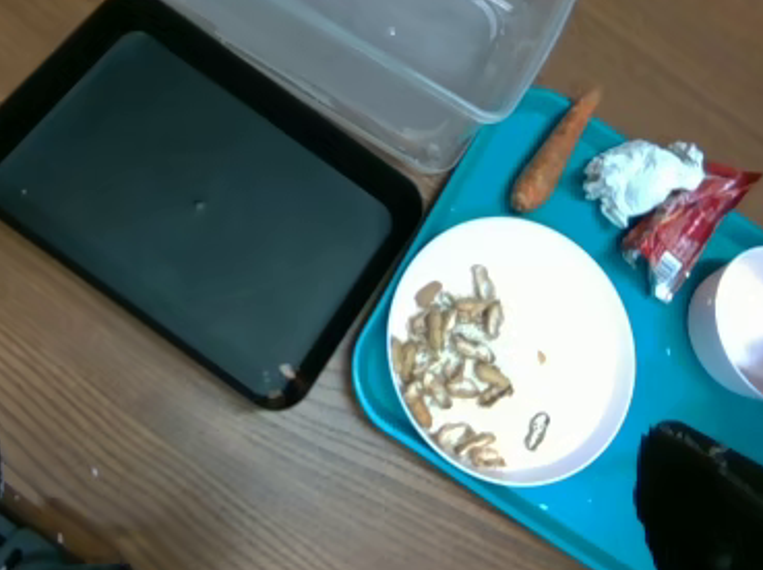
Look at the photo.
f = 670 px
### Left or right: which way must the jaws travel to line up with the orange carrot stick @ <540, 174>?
right

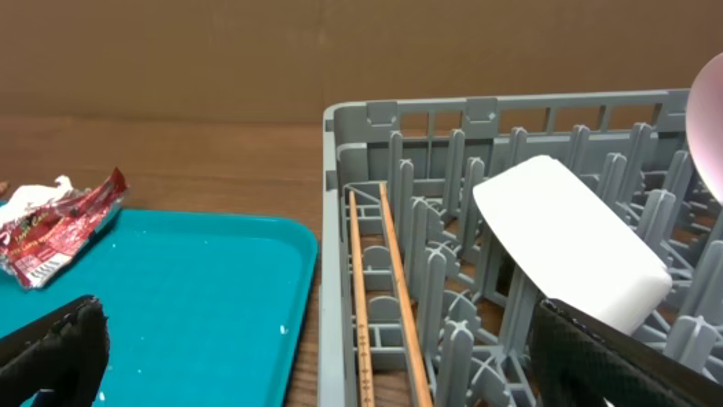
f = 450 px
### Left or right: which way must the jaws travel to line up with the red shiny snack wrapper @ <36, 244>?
left

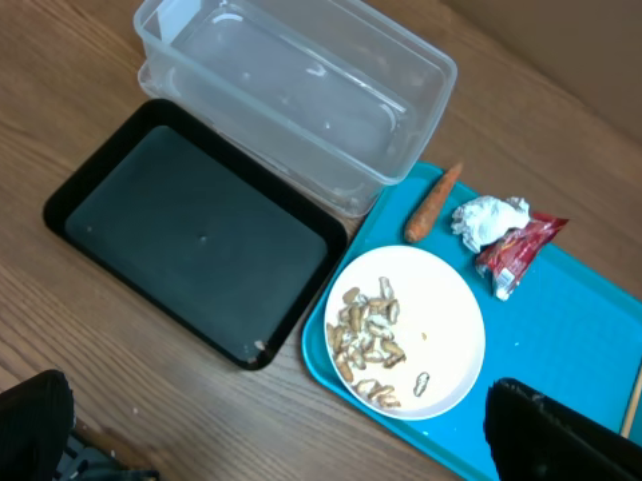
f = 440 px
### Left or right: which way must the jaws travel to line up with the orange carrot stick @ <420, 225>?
right

